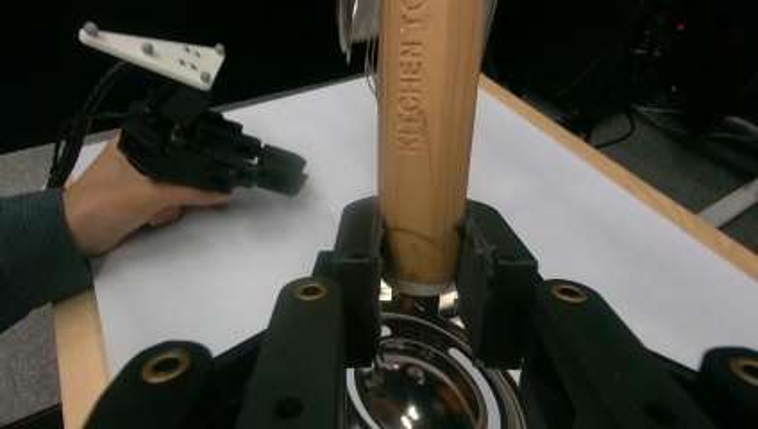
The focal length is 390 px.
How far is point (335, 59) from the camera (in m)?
1.49
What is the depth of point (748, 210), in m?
1.34
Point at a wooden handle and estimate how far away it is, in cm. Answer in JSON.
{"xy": [429, 29], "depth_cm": 8.2}
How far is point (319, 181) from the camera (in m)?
0.41
